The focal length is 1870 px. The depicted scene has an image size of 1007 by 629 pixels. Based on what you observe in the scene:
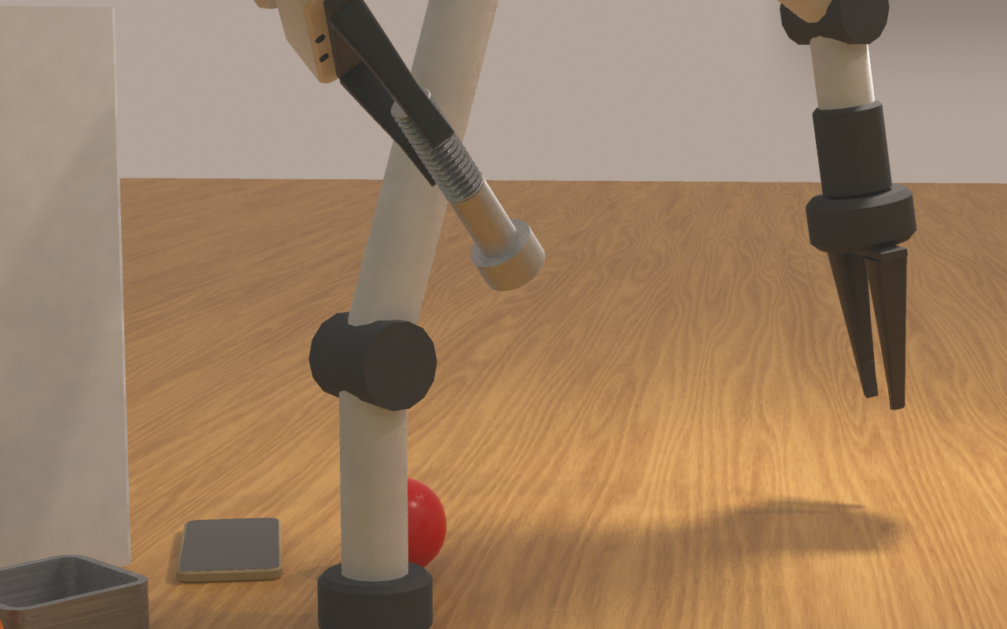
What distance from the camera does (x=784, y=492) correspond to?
148.1 cm

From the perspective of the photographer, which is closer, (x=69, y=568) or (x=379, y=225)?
(x=379, y=225)

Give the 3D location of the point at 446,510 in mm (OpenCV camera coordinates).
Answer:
(-43, 150, 1423)

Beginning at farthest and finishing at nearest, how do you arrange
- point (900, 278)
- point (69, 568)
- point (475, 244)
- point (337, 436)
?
point (337, 436) → point (900, 278) → point (69, 568) → point (475, 244)

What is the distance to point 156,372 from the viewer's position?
6.787 ft

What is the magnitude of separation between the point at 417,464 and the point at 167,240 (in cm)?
214.4

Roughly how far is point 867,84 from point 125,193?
3.865m

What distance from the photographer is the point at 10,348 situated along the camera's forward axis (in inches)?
47.67

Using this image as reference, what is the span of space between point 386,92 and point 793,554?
543 millimetres

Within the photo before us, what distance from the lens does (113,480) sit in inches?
49.45

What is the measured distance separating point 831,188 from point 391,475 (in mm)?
440

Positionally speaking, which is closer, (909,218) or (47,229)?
(47,229)

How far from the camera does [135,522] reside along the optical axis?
1.389m

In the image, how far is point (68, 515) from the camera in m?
1.243

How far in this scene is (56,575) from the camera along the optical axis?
3.813 ft

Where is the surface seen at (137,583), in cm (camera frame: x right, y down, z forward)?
(-21.7, 15.9, 110.6)

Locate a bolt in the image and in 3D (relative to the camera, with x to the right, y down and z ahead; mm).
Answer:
(477,209), at (-12, -47, 842)

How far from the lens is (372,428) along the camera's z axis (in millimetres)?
1088
